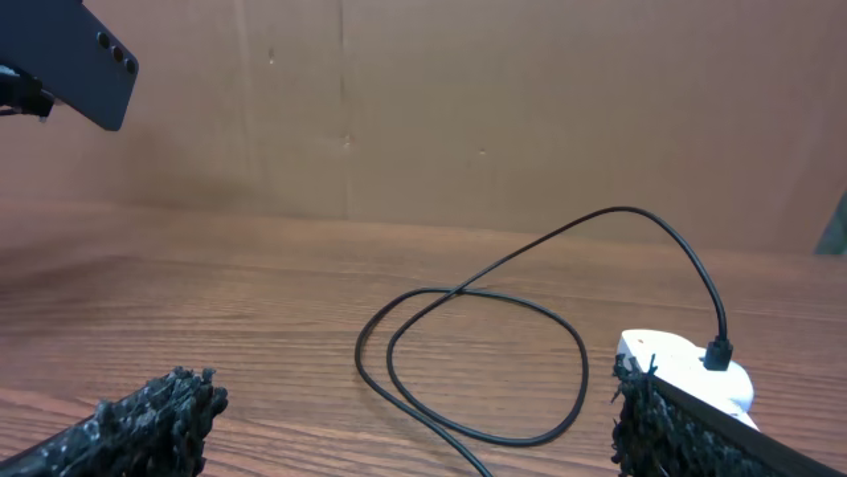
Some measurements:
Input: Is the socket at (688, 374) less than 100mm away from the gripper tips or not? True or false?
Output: false
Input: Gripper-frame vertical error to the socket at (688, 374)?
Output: 131mm down
